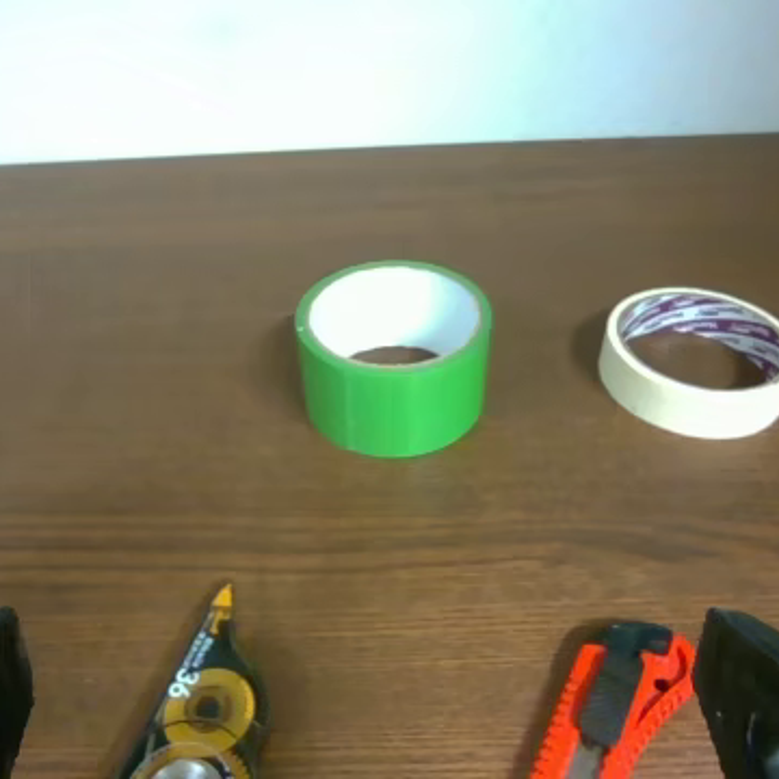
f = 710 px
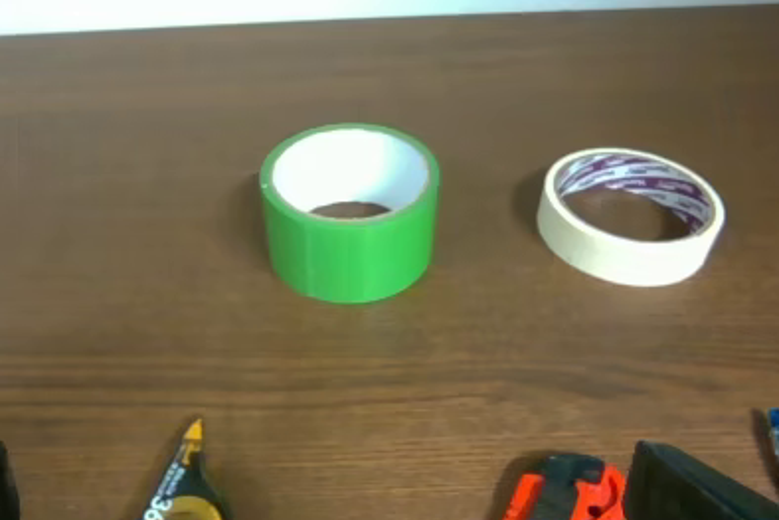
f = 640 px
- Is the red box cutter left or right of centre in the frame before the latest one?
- Right.
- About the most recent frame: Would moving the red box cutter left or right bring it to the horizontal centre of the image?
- Left.
